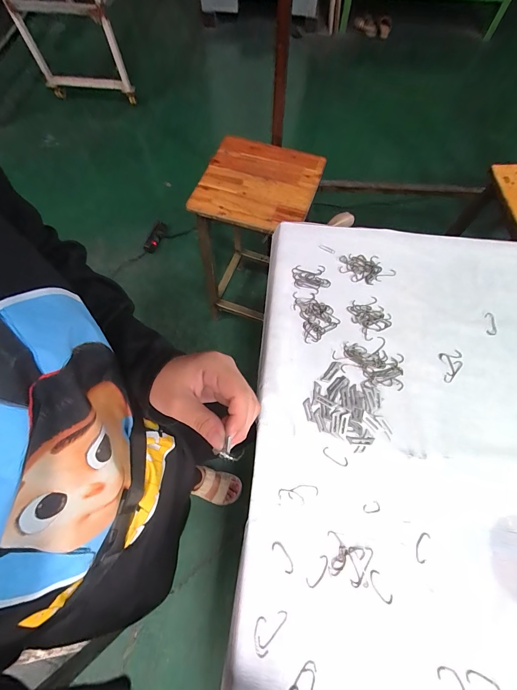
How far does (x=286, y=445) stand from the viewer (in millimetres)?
404

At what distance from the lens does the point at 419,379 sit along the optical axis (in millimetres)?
443

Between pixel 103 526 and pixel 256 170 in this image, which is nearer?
pixel 103 526

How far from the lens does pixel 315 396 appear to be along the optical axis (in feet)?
1.404

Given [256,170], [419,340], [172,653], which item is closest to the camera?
[419,340]

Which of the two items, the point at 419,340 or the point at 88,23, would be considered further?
the point at 88,23

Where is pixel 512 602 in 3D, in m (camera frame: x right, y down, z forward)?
(0.283, 0.286, 0.345)

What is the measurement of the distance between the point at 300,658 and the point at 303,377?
303 mm

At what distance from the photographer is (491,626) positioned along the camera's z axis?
1.100 feet

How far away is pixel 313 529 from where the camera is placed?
36.6 cm

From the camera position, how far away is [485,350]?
1.519 feet

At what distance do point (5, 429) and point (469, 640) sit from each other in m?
0.479

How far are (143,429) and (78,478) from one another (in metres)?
0.103

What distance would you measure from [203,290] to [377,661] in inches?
46.04

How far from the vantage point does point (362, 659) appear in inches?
12.69

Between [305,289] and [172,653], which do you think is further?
[172,653]

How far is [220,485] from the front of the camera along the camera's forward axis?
1.021m

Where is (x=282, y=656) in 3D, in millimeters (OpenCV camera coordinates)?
(25, 322, 321)

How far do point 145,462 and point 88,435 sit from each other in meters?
0.119

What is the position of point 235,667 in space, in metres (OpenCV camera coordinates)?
(-0.023, 0.328, 0.315)

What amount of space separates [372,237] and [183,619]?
119.5 centimetres

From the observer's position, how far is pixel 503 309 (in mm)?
491

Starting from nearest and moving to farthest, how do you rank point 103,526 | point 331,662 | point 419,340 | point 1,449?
point 1,449
point 103,526
point 331,662
point 419,340
